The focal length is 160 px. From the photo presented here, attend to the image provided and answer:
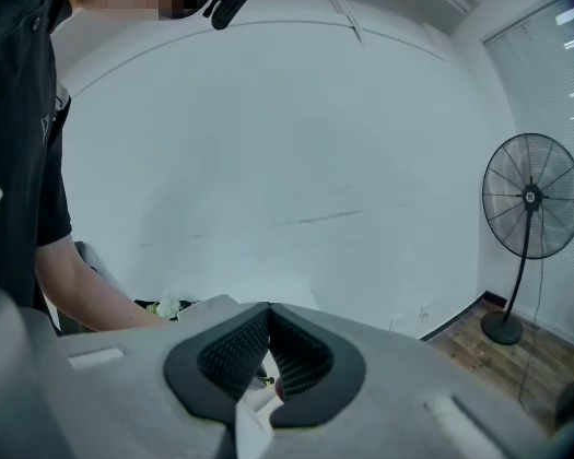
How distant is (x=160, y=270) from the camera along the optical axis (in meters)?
0.589

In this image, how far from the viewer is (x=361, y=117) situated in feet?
1.975

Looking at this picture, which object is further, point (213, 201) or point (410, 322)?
point (410, 322)

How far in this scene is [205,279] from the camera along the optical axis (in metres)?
0.601

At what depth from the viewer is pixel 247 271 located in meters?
0.605

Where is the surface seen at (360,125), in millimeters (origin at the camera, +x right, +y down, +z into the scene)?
(316, -437, 602)

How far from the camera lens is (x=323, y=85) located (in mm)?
586

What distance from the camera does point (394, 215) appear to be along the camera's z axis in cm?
62.8

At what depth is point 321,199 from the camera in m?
0.605

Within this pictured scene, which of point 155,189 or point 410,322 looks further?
point 410,322

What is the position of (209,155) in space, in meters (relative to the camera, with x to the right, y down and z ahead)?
(-0.304, -0.293, 0.577)

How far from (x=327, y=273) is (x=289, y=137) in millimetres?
545

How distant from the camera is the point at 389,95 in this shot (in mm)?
605

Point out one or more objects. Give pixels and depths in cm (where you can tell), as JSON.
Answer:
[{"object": "standing fan", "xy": [531, 233]}, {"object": "white wall", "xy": [287, 142], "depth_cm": 58.7}]

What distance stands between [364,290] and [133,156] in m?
1.176

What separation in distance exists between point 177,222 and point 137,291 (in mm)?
421

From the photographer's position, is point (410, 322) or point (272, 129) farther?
point (410, 322)

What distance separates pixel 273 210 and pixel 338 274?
0.349 meters
